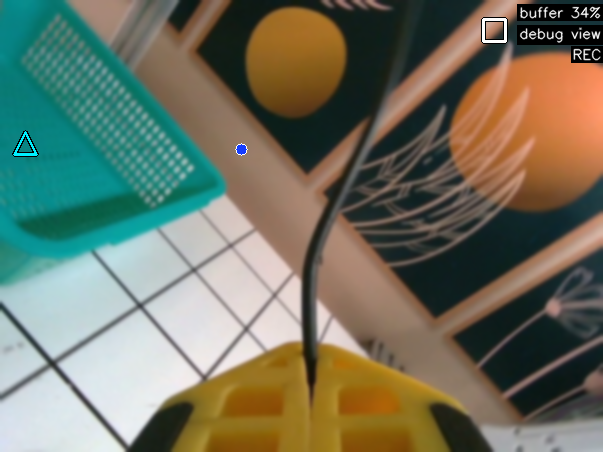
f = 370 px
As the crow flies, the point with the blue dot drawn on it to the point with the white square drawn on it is 44.6 cm.
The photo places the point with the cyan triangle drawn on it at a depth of 40.2 cm.
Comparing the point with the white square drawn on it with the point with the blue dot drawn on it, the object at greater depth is the point with the blue dot drawn on it.
